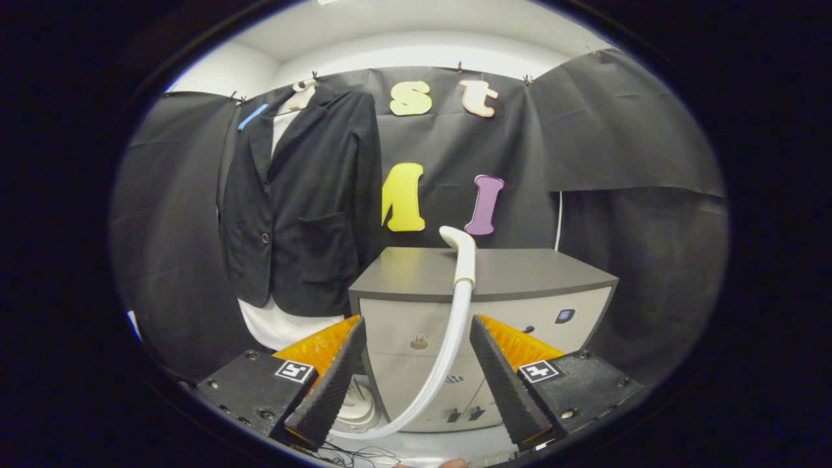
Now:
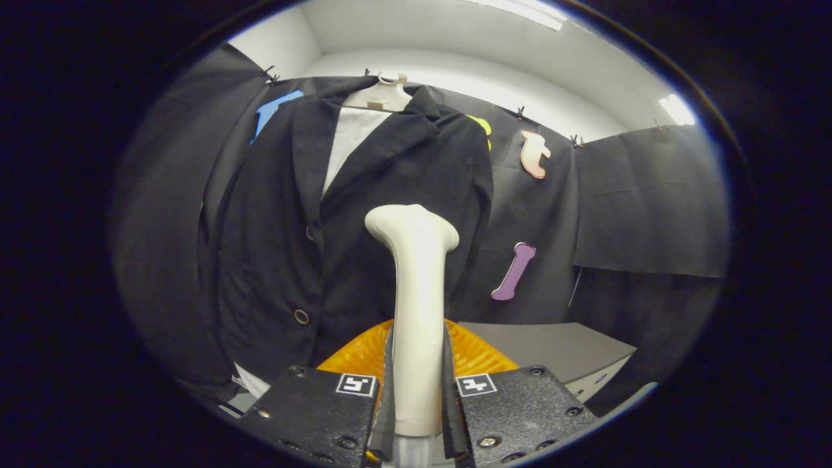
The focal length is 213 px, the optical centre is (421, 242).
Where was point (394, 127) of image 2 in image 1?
[299, 119]
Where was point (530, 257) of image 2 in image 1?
[499, 188]
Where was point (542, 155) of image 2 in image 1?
[487, 96]
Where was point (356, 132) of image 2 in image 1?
[283, 129]
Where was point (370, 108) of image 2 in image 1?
[291, 111]
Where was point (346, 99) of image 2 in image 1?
[277, 110]
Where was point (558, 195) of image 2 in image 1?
[516, 128]
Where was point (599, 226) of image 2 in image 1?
[564, 150]
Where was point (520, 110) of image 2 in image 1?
[459, 65]
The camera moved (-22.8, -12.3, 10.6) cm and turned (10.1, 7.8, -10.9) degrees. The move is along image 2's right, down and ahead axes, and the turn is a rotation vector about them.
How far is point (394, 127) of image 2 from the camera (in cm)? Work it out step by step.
In image 1: (299, 119)
Lens distortion: too large to triangulate
Depth: about 25.7 cm
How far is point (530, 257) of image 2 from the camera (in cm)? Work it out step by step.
In image 1: (499, 188)
Lens distortion: too large to triangulate
Depth: about 85.4 cm
